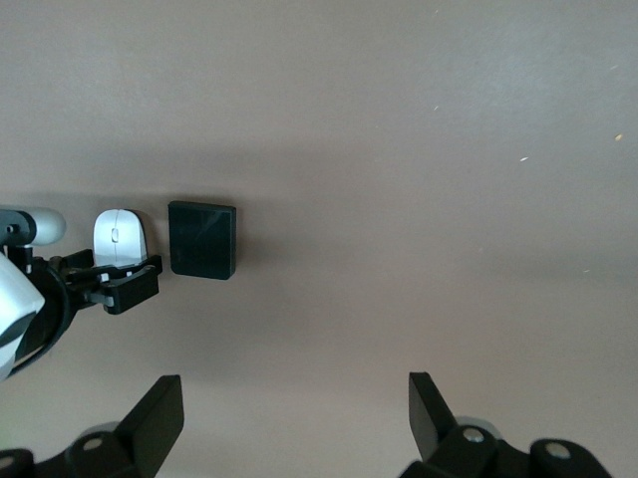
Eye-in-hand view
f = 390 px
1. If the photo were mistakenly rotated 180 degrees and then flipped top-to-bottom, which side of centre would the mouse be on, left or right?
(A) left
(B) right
(B) right
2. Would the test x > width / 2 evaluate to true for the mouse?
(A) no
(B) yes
(A) no
